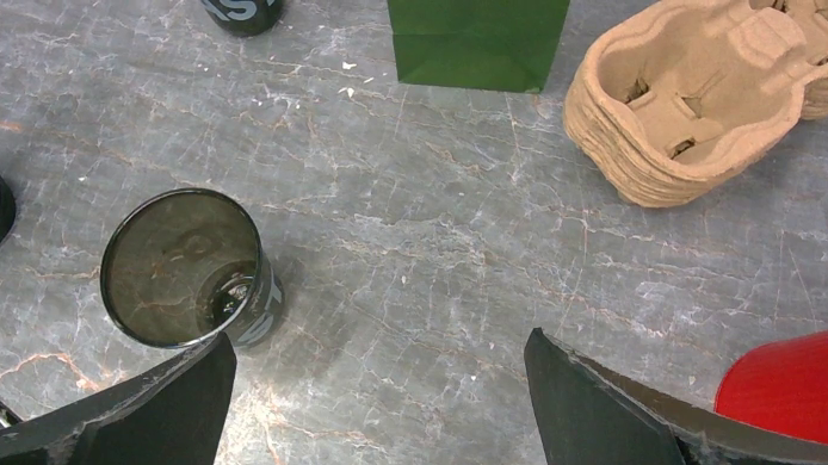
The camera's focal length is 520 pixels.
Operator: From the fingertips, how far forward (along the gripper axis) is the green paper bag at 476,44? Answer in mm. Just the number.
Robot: 263
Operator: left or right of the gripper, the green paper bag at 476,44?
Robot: right
